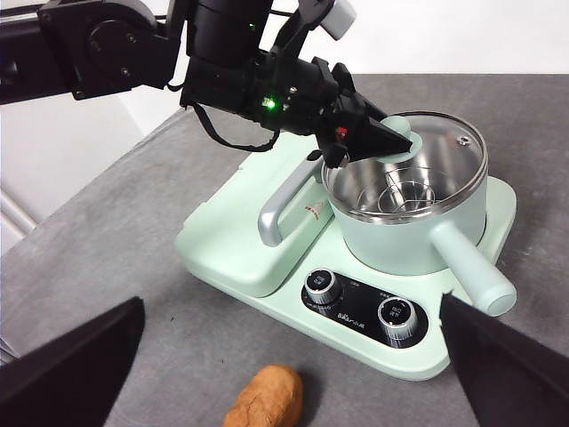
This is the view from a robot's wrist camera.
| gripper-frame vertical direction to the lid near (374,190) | down |
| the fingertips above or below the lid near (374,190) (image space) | below |
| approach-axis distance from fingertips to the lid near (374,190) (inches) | 11.6 |
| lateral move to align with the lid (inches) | 3.4 right |
